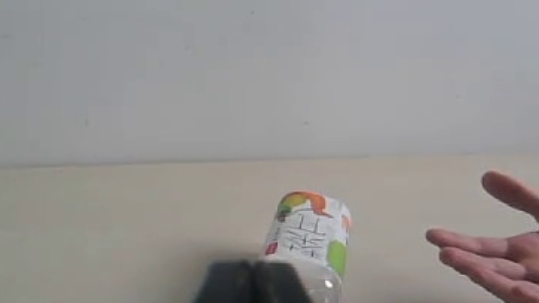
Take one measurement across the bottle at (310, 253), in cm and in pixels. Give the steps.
Real size ≈ 5.6 cm
Edges: (267, 242), (344, 262)
Size in the image = √((344 - 267)² + (262 - 242)²) = 80 px
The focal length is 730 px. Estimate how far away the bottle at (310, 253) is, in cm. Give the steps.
Depth = focal length × real size / size in the image = 730 × 5.6 / 80 = 51.1 cm
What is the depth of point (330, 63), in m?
0.779
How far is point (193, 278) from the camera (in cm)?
55.3
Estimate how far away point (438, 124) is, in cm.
88.7
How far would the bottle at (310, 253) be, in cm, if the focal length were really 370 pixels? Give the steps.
Depth = focal length × real size / size in the image = 370 × 5.6 / 80 = 25.9 cm
